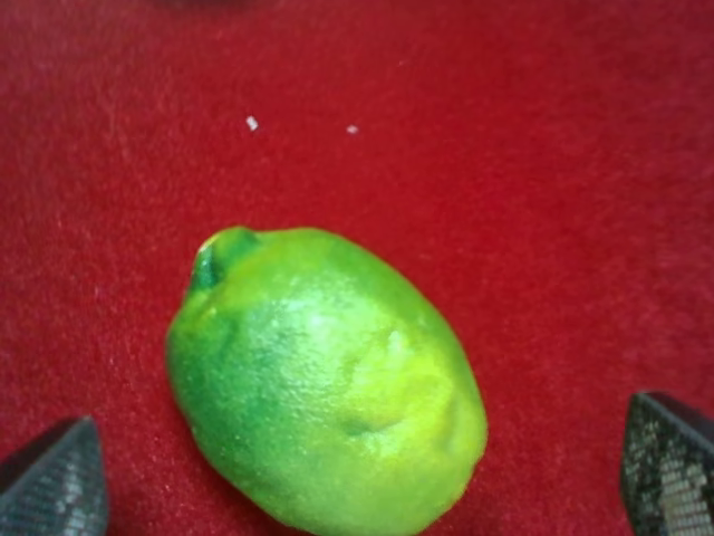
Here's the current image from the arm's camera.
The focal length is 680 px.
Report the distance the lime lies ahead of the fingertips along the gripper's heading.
1.5 cm
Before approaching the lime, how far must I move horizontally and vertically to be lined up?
0.9 cm to the left, then 0.3 cm up
